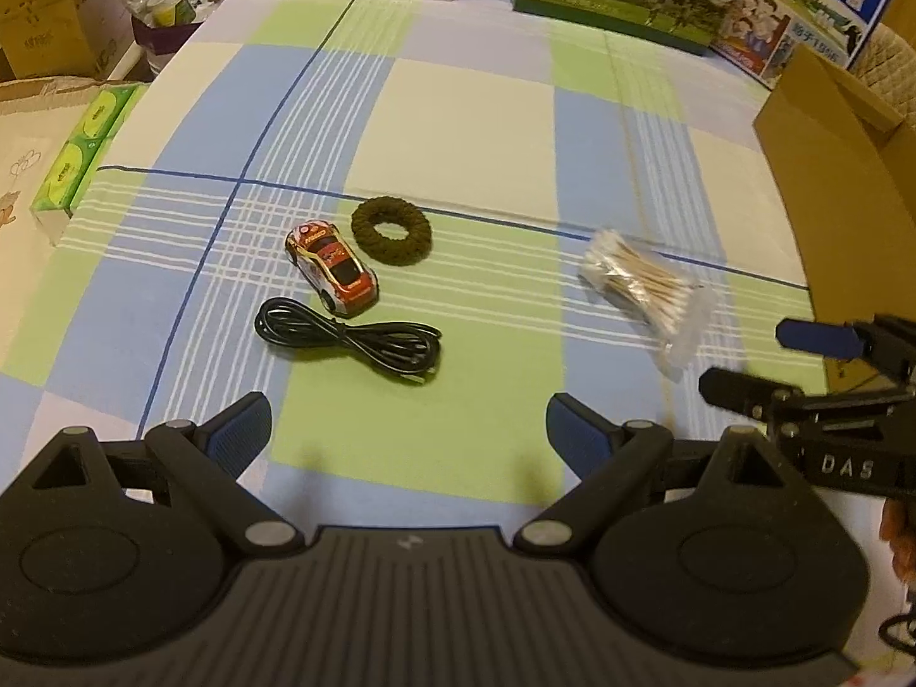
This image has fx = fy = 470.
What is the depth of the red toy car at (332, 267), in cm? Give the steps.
True size ≈ 3.0 cm
Edges: (310, 284), (353, 252)
Apparent size = sqrt((353 - 310)^2 + (284 - 252)^2) = 54 px
Depth = focal length * true size / apparent size = 470 * 3.0 / 54 = 26.1 cm
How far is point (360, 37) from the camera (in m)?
0.40
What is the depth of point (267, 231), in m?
0.28
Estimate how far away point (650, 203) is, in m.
0.33
